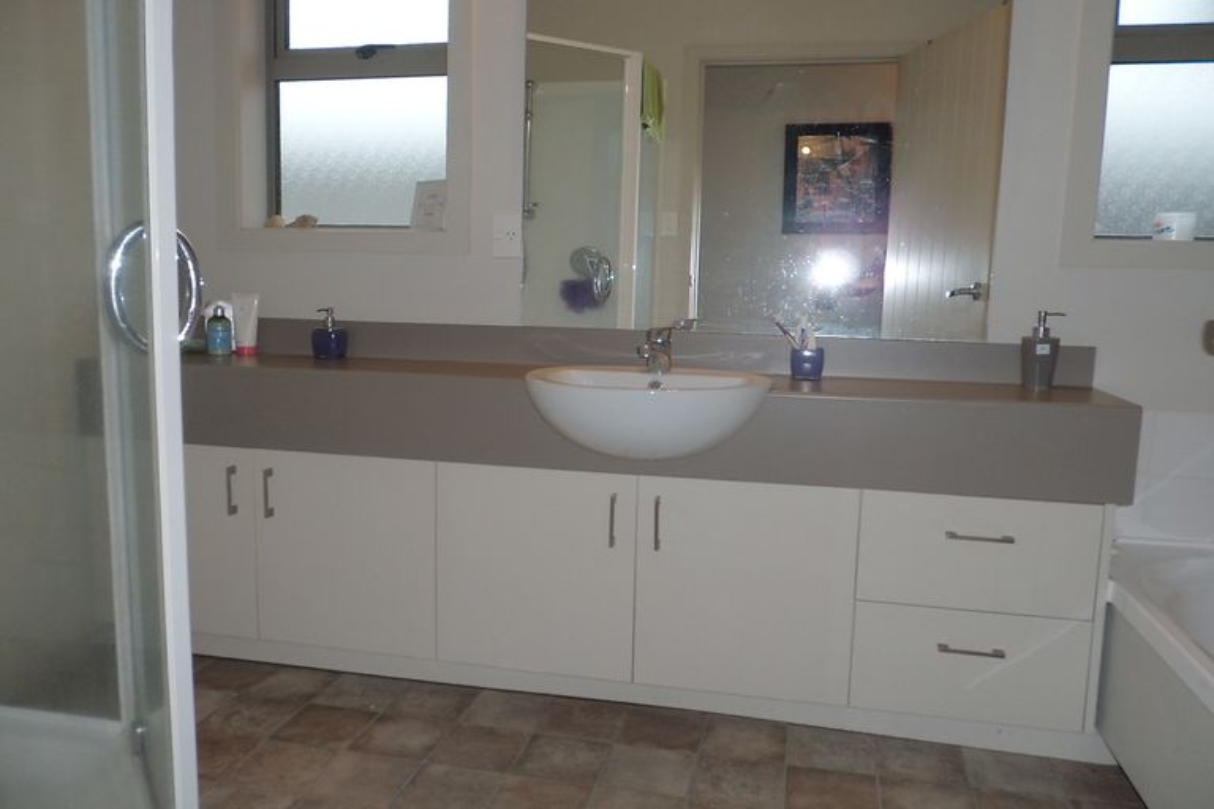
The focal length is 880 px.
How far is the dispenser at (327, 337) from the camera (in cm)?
252.2
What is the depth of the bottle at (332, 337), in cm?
252.2
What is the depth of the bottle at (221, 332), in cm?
258.5
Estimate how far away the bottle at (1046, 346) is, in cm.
208.7
